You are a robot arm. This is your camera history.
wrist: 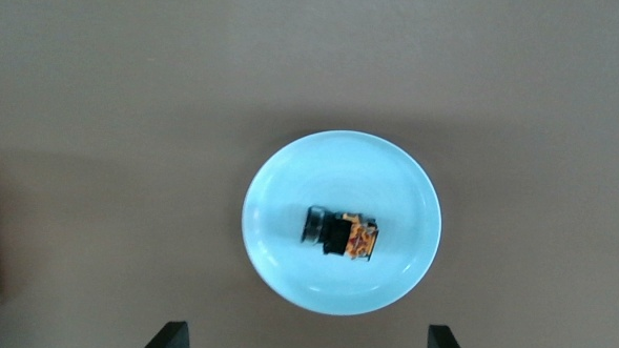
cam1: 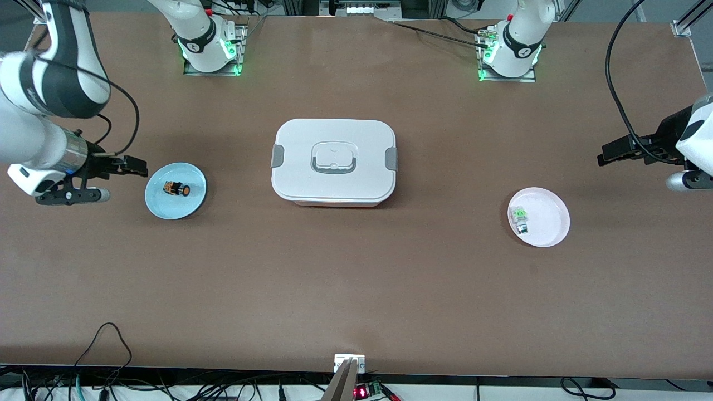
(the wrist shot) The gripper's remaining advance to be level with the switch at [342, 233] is 20.5cm.
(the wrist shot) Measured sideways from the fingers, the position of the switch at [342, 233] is 1.6cm to the right.
